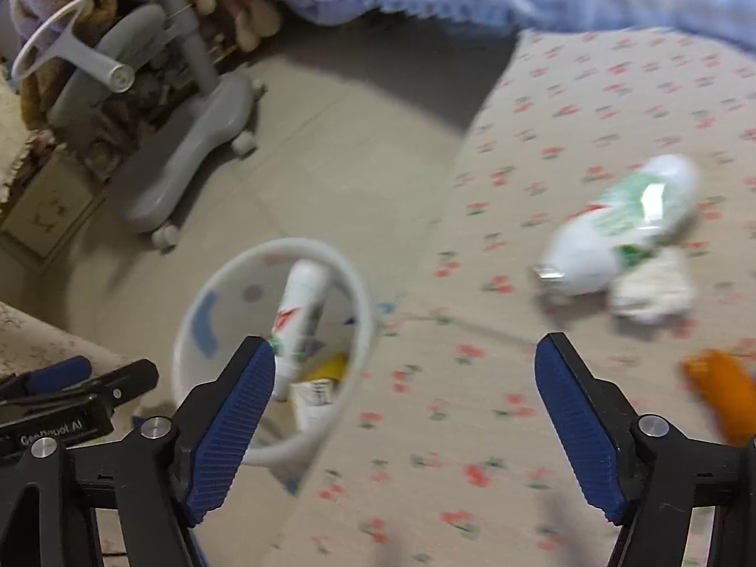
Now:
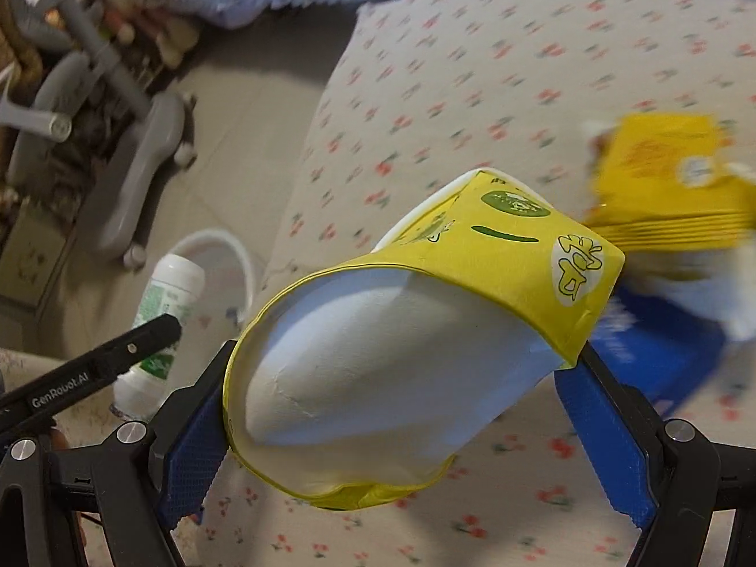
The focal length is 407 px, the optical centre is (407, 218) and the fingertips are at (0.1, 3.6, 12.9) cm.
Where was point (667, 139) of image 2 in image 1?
out of view
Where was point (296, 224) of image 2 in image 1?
[445, 262]
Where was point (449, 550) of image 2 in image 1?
out of view
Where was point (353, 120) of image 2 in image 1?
[525, 155]
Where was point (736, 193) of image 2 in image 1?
out of view
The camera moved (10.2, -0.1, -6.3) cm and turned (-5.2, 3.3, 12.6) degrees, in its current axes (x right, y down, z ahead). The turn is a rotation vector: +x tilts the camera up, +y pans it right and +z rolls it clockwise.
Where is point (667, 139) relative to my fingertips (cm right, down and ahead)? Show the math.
Match in image 1: out of view, so can't triangulate
Depth by eye ≈ 16.1 cm
Right of the camera ≈ 12.3 cm
Down from the camera ≈ -3.7 cm
From the fingertips = (right, down, depth) - fingertips = (12.3, -3.7, 16.1) - (0.1, 3.6, 12.9) = (12.2, -7.3, 3.2) cm
Would closing now pinch that exact spot? no
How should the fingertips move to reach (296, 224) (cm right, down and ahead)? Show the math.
Match in image 1: (445, 262)
Lens distortion: small
With the camera's turn undone = (445, 262) rotated by (5.2, -3.3, -12.6) degrees = (426, 218)
Shift in x = 426 - 296 = 130 px
Pixels from centre = 426 - 407 = 19 px
Depth = (focal length * move right - pixels from centre * move ahead) / shift = (407 * 10.2 - 19 * (-6.3)) / 130 = (4151.4 - (-119.7)) / 130 = 4271.1 / 130 = 32.9 cm
Right of the camera ≈ -9.2 cm
Down from the camera ≈ 0.5 cm
From the fingertips = (right, down, depth) - fingertips = (-9.2, 0.5, 32.9) - (0.1, 3.6, 12.9) = (-9.3, -3.1, 20.0) cm
Would closing now pinch that exact spot? no
